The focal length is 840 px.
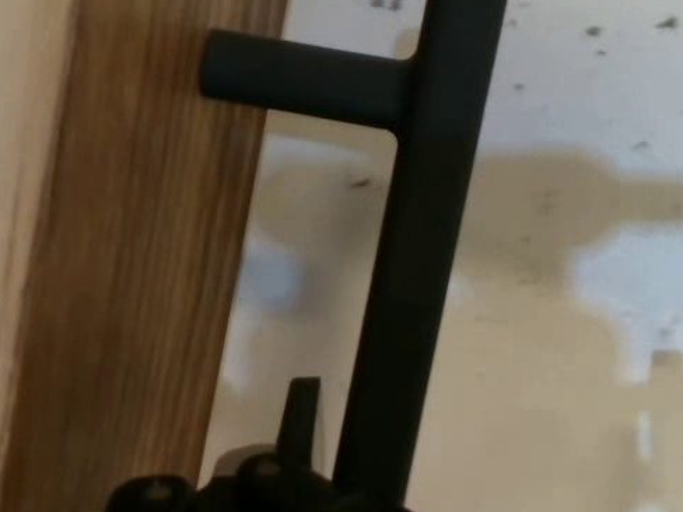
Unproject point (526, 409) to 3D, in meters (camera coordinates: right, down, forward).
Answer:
(0.050, 0.041, 0.227)

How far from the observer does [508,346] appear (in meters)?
0.23

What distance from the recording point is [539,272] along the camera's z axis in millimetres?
225

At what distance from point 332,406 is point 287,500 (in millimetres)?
119

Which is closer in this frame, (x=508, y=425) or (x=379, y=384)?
(x=379, y=384)

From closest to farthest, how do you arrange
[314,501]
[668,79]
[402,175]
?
1. [314,501]
2. [402,175]
3. [668,79]

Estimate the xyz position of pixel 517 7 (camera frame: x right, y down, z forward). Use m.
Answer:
(0.047, -0.066, 0.225)

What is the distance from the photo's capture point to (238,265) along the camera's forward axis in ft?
0.79

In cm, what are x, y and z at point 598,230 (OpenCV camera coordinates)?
(6.7, -0.7, 22.2)

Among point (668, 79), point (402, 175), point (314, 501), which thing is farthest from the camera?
point (668, 79)

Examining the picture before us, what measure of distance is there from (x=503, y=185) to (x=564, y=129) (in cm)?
2.2

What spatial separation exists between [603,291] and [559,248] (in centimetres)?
1.6

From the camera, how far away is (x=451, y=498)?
0.23 metres

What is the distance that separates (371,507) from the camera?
0.358 ft

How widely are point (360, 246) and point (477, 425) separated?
58 millimetres

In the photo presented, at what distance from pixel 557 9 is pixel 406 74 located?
0.08m

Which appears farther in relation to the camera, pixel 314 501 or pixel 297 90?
pixel 297 90

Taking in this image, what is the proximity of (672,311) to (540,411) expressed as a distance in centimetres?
4.3

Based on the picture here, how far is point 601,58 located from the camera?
22.1 centimetres

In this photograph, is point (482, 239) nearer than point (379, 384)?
No

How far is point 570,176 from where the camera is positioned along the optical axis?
0.733ft

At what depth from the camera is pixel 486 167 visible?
227 mm

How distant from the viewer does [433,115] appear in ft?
0.52
